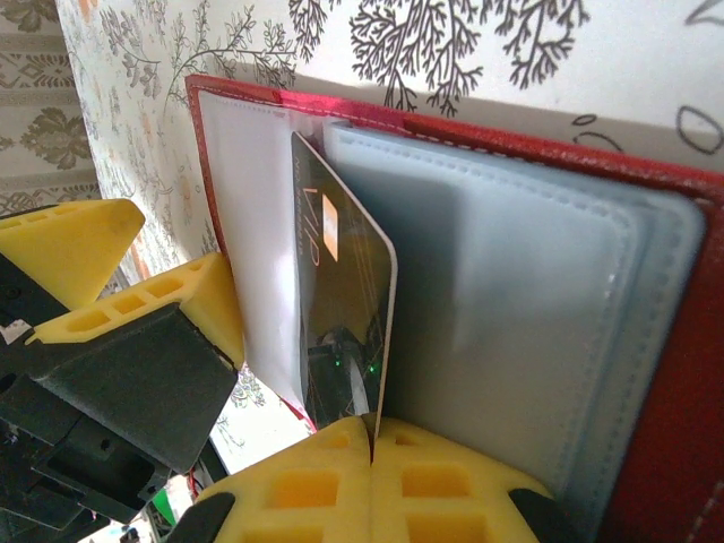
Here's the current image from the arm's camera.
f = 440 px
The camera sees pixel <199, 229> at a depth of 20.0 cm.
Checking the black credit card at pixel <344, 306> against the card holder at pixel <678, 368>, the one with less depth is the card holder.
Pixel <523, 273> sits 6.2 cm from the camera.
